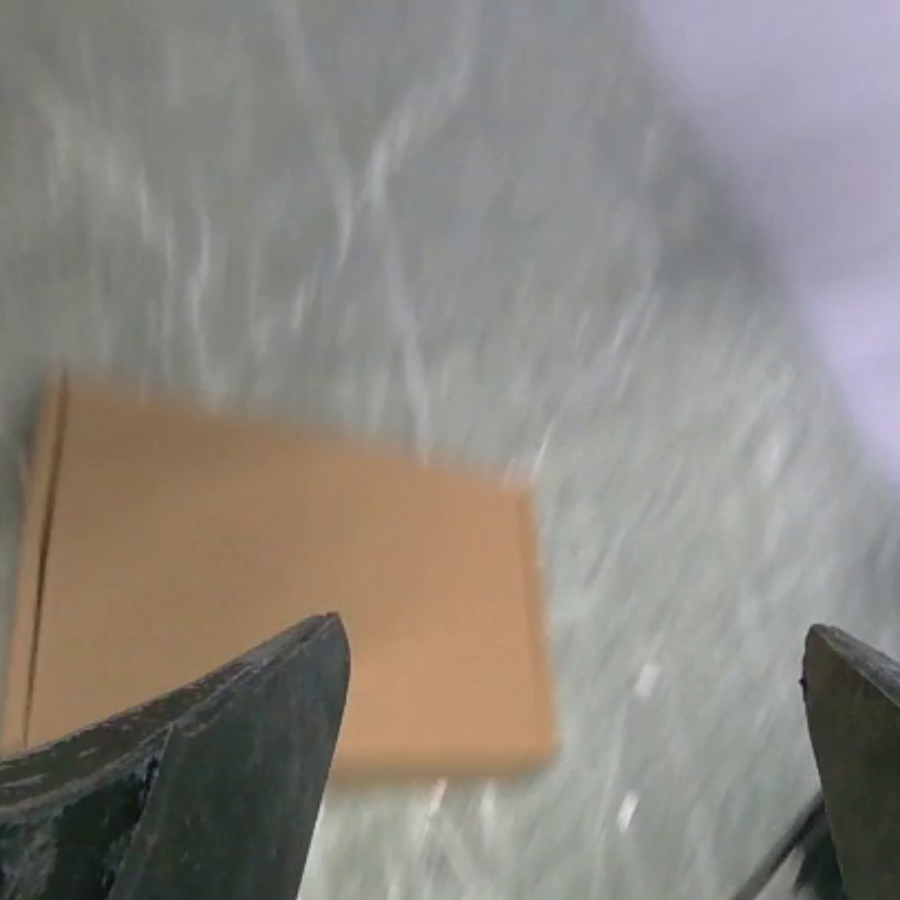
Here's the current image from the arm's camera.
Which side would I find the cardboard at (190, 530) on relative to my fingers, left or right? left
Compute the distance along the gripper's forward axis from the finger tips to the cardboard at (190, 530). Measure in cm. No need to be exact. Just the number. 11
